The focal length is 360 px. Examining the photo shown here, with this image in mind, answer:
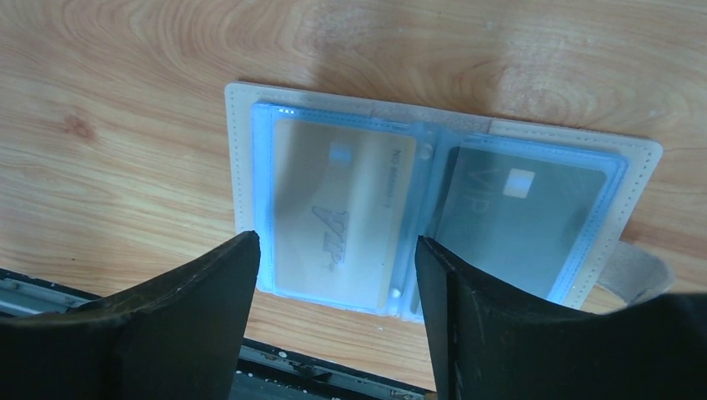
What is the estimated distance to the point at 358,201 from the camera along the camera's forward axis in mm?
148

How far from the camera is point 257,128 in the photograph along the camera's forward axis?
0.141 meters

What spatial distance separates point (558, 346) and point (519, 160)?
0.093 meters

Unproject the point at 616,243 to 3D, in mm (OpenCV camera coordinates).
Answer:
(104, 18, 138)

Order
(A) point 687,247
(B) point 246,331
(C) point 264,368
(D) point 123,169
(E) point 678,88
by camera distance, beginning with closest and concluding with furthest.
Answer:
(E) point 678,88, (A) point 687,247, (D) point 123,169, (B) point 246,331, (C) point 264,368

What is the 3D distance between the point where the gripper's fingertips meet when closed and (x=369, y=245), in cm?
1.7

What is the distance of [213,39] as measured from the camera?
0.136 meters

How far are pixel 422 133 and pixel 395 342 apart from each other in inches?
4.63

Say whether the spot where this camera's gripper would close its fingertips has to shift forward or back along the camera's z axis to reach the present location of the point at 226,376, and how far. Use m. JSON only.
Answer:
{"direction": "back", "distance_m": 0.037}

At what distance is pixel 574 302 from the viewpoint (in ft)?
0.506

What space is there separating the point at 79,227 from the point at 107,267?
0.094 ft

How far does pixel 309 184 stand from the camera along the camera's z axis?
0.488 feet

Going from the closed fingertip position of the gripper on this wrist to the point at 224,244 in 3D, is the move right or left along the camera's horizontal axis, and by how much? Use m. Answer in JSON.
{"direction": "left", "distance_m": 0.039}

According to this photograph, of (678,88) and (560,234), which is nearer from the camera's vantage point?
(678,88)

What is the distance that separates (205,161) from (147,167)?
3.3 centimetres

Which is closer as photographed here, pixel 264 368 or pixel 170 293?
pixel 170 293

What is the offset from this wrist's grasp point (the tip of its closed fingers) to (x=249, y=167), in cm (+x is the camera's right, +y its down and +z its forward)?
(-3.7, -3.1, 0.6)

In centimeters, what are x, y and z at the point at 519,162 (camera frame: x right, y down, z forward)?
(6.1, -1.3, 12.9)

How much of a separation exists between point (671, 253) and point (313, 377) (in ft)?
0.659

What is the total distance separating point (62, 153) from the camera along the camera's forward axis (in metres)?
0.178

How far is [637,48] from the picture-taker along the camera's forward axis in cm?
11.1

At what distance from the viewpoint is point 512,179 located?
0.132m

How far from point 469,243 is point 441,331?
52 millimetres

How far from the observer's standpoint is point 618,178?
0.410 feet

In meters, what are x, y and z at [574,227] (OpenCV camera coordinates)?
(0.086, 0.011, 0.135)

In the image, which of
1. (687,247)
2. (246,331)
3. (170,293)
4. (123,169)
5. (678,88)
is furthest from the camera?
(246,331)

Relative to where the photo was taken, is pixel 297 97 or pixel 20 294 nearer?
pixel 297 97
